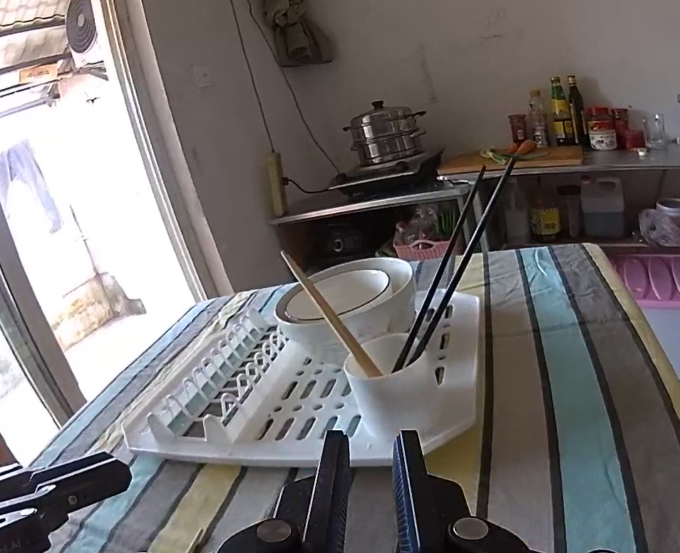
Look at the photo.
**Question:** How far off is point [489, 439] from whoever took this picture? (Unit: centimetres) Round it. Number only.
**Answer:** 31

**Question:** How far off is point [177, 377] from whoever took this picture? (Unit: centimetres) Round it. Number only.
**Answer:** 55

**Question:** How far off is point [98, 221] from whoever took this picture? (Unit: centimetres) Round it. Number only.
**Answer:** 298

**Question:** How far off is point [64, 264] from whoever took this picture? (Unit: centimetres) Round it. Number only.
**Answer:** 295

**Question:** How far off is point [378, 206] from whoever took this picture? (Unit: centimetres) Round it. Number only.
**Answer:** 139

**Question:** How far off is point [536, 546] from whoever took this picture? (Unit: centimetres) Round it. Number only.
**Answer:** 21

